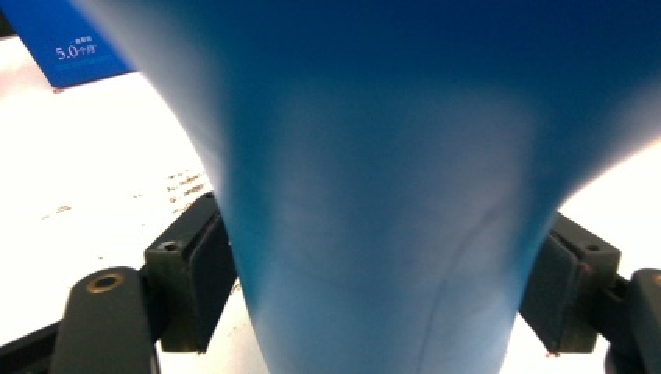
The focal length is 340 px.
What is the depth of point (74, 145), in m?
0.26
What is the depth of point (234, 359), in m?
0.14
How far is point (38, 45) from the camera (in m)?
0.30
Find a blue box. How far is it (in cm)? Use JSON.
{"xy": [70, 39], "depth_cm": 30.9}
